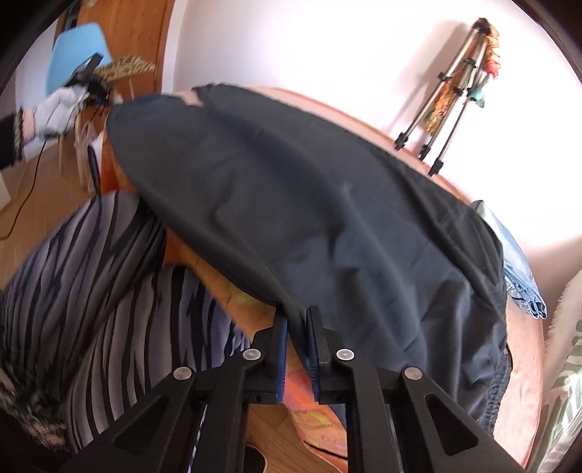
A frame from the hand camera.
- Please give distance of the tripod at (451, 98) from the pants at (309, 204). I need it in cm.
= 52.5
- What is the distance between the camera and the tripod at (451, 98) (cm)?
= 35.5
- what is distance of point (413, 353) to the camera
I need it in cm.
= 14.7
- I'd like the distance from the camera to the pants at (309, 204). I need it in cm.
= 21.3
- I'd like to know which is nearer the camera: point (422, 330) or point (384, 232).
= point (422, 330)
- Estimate depth: point (389, 307). I need it in cm.
= 16.0
